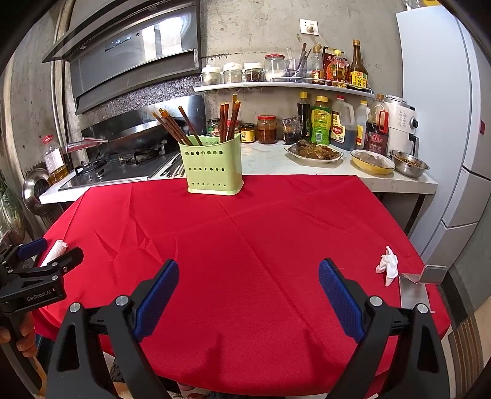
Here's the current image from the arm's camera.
Which side of the frame, right or left, is free of the tissue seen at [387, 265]?
A. right B. left
B
Is the horizontal gap from the tissue to the left edge bigger than half the image width?
A. no B. yes
B
